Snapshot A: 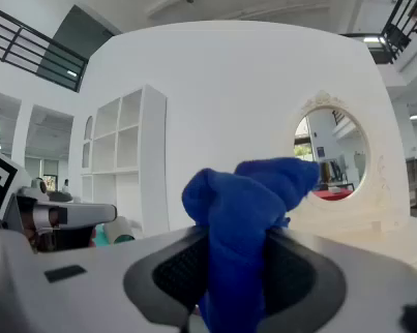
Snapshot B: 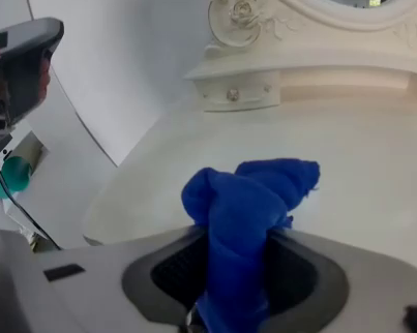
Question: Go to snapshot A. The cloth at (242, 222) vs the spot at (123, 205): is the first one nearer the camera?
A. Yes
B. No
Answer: A

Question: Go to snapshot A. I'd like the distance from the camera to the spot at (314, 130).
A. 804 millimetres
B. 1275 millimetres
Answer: A

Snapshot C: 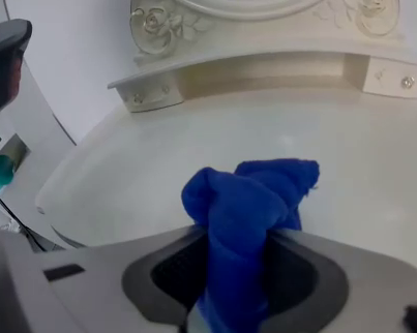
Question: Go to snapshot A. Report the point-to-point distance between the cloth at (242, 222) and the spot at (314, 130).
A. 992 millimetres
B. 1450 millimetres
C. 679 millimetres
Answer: A

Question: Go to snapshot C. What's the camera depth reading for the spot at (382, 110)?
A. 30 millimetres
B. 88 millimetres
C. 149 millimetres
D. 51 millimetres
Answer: C

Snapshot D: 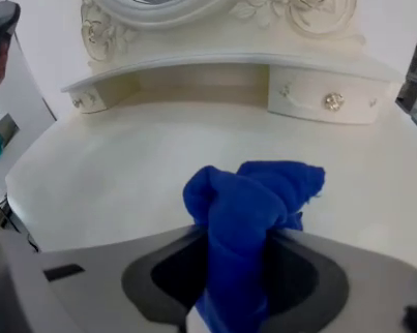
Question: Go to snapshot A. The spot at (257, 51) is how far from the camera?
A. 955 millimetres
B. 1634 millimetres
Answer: A

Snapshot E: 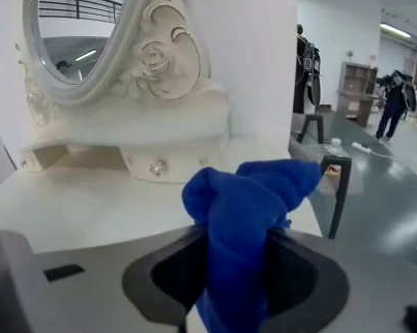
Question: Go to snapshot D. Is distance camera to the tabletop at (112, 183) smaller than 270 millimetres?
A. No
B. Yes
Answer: B

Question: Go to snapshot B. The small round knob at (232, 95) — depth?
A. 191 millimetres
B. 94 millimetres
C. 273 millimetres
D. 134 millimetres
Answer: C

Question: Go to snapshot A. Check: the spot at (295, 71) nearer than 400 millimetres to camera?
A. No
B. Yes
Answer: A

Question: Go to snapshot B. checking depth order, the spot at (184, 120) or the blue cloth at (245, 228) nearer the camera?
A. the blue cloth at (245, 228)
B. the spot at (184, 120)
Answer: A

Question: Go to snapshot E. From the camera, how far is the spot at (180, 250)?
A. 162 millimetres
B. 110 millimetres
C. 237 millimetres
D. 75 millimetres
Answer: D

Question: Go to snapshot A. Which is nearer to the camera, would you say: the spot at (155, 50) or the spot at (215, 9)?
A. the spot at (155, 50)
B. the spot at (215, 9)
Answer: A

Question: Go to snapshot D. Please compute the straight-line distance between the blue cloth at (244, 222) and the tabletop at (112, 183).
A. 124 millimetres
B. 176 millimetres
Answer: B

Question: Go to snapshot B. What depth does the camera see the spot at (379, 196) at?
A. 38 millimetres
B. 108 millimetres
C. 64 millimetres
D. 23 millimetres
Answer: B

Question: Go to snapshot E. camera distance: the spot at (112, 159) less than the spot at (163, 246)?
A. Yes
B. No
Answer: B

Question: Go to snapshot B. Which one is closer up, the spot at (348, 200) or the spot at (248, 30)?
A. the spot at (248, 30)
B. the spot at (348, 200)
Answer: B

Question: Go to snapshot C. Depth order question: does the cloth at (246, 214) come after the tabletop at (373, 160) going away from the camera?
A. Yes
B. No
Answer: B

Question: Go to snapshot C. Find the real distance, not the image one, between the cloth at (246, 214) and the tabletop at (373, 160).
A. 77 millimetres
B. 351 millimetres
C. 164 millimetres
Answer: C

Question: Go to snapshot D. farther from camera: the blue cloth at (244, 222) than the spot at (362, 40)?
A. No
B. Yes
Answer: A

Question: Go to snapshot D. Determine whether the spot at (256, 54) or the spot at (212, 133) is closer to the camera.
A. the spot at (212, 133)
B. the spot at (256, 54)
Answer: B

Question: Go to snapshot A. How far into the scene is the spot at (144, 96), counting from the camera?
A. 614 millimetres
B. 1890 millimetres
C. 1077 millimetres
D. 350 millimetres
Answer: C

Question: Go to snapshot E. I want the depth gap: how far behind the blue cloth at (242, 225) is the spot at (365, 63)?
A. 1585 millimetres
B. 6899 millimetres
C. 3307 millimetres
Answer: A

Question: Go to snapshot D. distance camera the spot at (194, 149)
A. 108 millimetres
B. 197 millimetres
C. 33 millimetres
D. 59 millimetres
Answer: B

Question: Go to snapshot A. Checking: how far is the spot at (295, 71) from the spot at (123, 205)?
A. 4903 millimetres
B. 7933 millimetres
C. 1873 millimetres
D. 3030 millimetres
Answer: C

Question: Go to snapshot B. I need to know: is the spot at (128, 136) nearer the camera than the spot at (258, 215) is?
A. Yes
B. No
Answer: B

